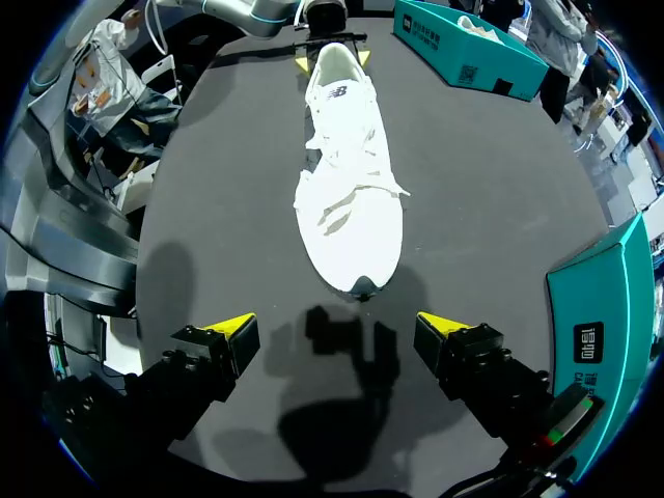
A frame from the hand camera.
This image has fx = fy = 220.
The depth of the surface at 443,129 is 28.9 cm.
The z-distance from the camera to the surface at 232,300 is 22.5 cm.
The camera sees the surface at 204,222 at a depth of 26.1 cm.
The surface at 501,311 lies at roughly 19.6 cm from the camera.
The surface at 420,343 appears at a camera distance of 10.4 cm.
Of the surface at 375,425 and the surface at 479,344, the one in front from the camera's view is the surface at 479,344.
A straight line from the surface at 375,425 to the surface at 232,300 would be 21.2 cm long.
